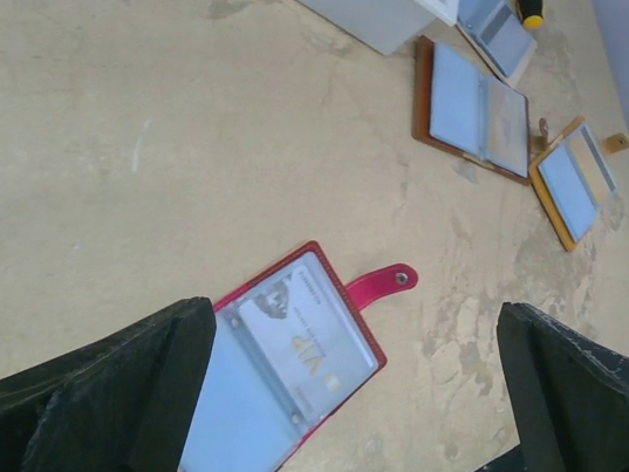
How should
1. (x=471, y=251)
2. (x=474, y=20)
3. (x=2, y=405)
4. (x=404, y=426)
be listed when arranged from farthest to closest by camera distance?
(x=474, y=20)
(x=471, y=251)
(x=404, y=426)
(x=2, y=405)

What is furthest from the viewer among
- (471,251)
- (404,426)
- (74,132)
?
(471,251)

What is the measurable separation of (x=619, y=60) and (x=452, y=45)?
384mm

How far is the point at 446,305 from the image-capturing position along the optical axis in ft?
1.346

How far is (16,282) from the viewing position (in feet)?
0.889

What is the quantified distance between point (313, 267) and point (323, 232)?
0.111 ft

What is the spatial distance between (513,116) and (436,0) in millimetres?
186

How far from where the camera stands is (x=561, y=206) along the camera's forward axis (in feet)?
1.663

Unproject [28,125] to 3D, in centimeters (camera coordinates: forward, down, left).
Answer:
(28.8, -5.9, 15.0)

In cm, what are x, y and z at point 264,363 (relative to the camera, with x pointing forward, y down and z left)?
(31.4, 7.7, 2.9)

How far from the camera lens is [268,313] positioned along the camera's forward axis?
0.322m

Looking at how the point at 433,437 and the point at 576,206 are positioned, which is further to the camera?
the point at 576,206

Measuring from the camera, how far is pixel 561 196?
51.0 centimetres

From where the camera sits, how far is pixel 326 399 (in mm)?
329

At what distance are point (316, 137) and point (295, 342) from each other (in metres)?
0.151

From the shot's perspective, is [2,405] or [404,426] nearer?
[2,405]

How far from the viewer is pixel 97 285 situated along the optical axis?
0.946ft

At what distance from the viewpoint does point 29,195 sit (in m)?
0.281

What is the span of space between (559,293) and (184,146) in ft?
1.269

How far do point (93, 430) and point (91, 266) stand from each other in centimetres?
21.4

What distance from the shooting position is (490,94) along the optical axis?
1.576 ft

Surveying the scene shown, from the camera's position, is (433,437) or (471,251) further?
(471,251)

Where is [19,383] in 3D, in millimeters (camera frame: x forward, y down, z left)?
(91, 24, 49)
